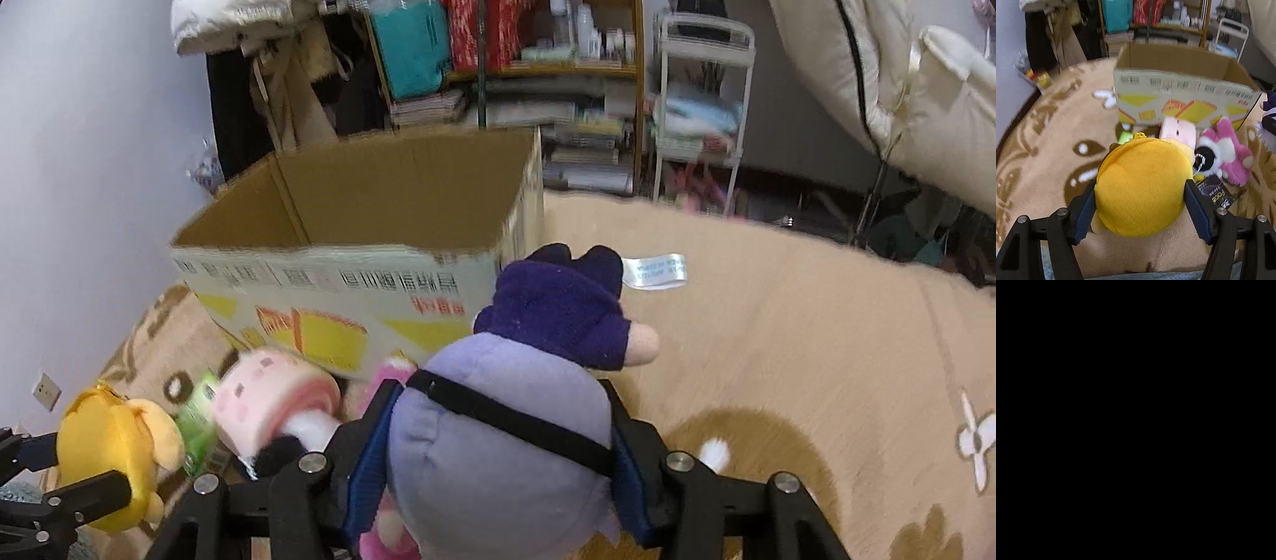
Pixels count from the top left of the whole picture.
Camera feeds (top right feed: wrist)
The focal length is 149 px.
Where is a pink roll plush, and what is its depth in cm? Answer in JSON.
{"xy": [1177, 130], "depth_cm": 20.9}
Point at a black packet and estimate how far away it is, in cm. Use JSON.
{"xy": [1215, 193], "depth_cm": 19.7}
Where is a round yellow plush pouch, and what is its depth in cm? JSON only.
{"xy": [1144, 184], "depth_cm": 10.1}
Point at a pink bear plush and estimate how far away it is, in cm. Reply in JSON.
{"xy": [1228, 152], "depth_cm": 19.7}
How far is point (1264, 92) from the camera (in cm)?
86.5
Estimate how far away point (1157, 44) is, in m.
0.261
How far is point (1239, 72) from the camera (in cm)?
23.5
